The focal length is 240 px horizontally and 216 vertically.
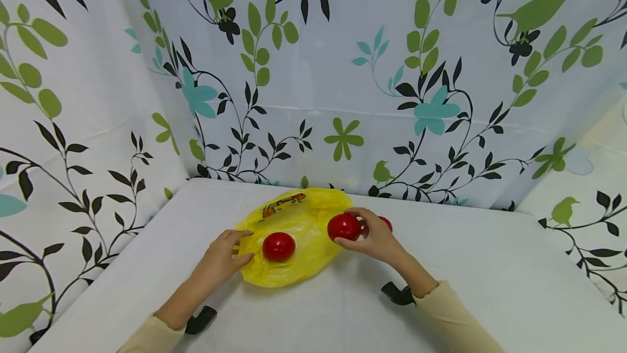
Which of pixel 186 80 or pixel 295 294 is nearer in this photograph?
pixel 295 294

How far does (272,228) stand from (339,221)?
189 millimetres

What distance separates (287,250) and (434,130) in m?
0.470

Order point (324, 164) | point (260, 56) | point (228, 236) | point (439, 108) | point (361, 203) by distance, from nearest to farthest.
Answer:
point (228, 236) < point (260, 56) < point (439, 108) < point (324, 164) < point (361, 203)

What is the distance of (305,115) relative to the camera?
576 millimetres

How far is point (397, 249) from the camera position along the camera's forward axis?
1.315ft

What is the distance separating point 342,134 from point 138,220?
20.89 inches

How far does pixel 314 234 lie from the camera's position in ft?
1.846

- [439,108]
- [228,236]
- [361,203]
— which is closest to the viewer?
[228,236]

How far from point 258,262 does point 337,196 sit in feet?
0.811

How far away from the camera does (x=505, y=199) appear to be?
68.7cm

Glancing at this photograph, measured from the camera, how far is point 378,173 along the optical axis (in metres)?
0.673

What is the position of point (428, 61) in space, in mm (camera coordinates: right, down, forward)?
(229, -264, 489)

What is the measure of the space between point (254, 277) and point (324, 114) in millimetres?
417

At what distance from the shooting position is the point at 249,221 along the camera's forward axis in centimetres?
51.9

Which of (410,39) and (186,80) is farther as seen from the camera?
(186,80)

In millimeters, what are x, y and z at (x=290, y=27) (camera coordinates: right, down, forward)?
(-54, -321, 460)

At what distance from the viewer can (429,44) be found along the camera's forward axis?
18.48 inches

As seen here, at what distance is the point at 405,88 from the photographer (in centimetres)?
52.4

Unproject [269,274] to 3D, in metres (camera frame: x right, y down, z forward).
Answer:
(-0.095, 0.215, 0.467)

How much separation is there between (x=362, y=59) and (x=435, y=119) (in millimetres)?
235

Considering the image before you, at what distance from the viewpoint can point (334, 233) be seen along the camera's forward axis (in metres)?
0.459

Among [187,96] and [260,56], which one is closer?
[260,56]
